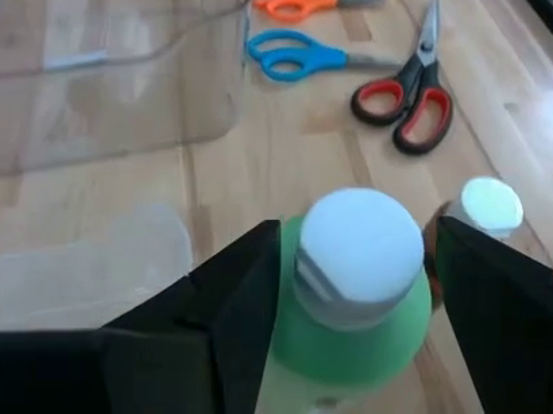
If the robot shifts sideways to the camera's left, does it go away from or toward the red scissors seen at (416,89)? away from
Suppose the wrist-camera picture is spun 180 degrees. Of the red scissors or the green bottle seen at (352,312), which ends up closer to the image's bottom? the red scissors
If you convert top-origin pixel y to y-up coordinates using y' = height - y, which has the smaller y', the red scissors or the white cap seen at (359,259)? the white cap
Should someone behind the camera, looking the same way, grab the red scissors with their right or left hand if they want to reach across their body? left
